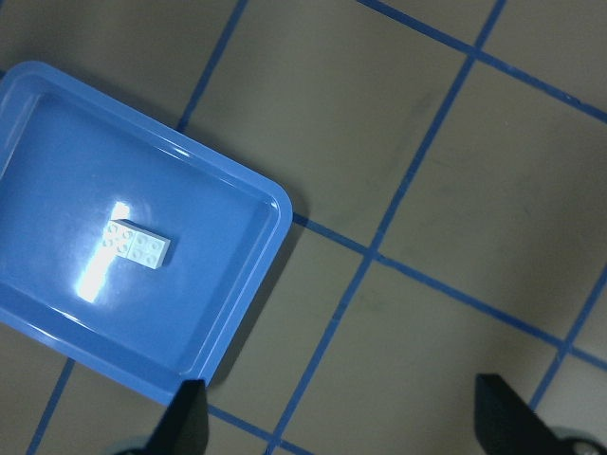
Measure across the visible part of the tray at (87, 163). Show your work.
True size ≈ 26.5 cm
Edge pixels: (46, 344), (160, 124)
Apparent size = √((160 − 46)² + (344 − 124)²) = 248 px
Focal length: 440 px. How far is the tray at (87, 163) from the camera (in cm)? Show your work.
Depth = focal length × true size ÷ apparent size = 440 × 26.5 ÷ 248 = 47.0 cm
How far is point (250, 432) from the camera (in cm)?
50.4
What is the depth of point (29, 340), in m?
0.498
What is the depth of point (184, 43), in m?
0.467
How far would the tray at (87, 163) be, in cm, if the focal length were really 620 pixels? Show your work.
Depth = focal length × true size ÷ apparent size = 620 × 26.5 ÷ 248 = 66.2 cm
